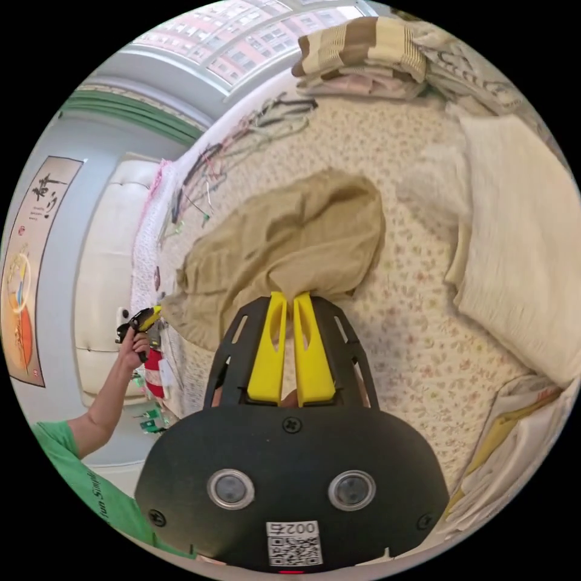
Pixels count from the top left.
> Which one is less deep in the scene, the spot at pixel 177,218 or the spot at pixel 155,401? Tell me briefly.
The spot at pixel 177,218, it seems.
> Please determine whether the spot at pixel 287,437 is closer to the camera than the spot at pixel 368,324. Reply YES or NO.
YES.
> Please report the distance between the lens and the spot at pixel 184,381. In inches, please. Answer in a sentence.
It's about 21.5 inches away.
> What is the distance between the camera and the spot at pixel 192,209 (inches)? Tell me briefly.
Approximately 25.4 inches.
> From this vantage point, how far off is the spot at pixel 430,347 (inches)? Tell me briefly.
6.5 inches.
> I need the actual distance from the spot at pixel 430,347 to the spot at pixel 287,437, not the on-screen one. In inches, please. Tell me briefly.
Roughly 8.5 inches in a straight line.
> The spot at pixel 177,218 from the spot at pixel 155,401, distance (inches)? Answer in a sentence.
That's roughly 52.8 inches.
> I'd like to know the distance between the spot at pixel 192,209 and the spot at pixel 184,381. In inches, please. Tell me briefly.
Roughly 29.4 inches in a straight line.
